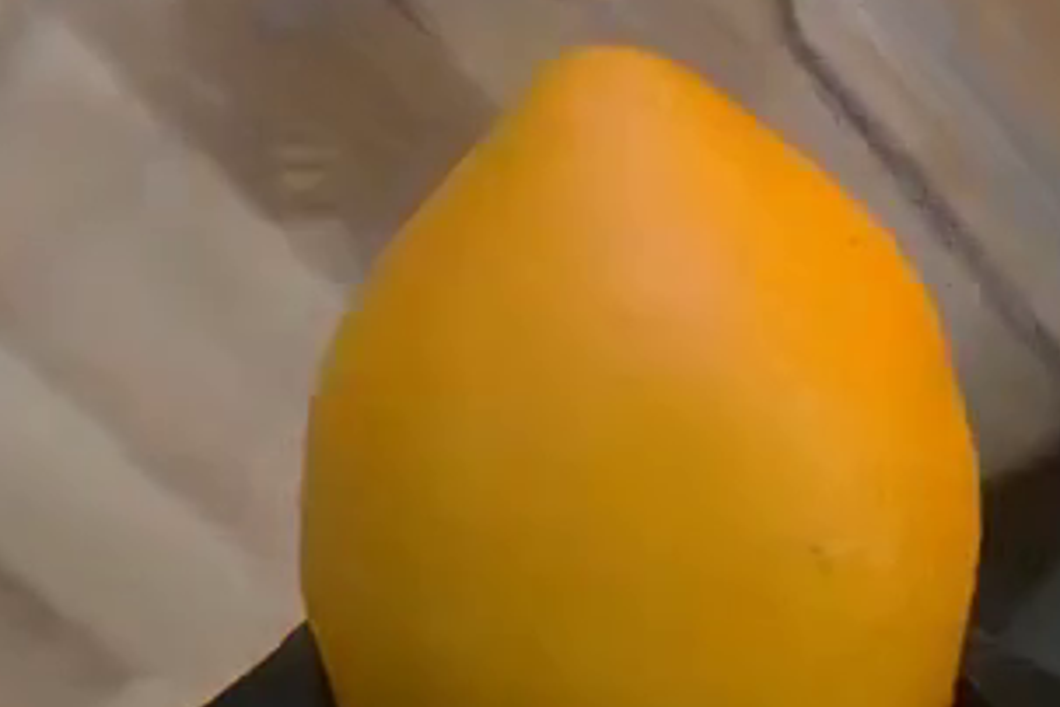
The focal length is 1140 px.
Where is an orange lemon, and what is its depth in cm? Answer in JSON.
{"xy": [634, 519], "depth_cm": 7.3}
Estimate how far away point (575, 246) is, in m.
0.076
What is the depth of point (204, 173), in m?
0.198
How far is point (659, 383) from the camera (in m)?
0.073
